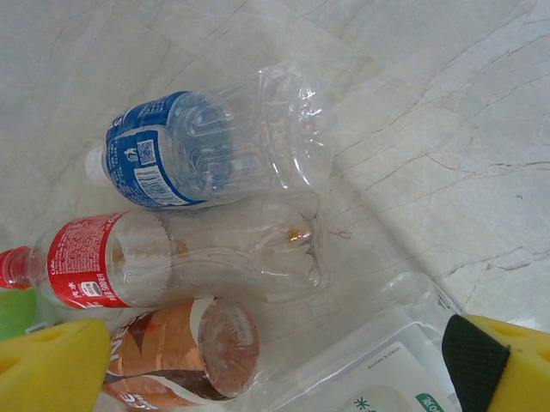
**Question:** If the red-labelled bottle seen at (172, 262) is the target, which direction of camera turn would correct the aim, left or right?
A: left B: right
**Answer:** A

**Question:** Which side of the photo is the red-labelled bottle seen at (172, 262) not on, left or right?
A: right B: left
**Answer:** A

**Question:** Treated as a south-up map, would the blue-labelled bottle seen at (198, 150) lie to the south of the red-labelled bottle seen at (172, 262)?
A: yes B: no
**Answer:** A

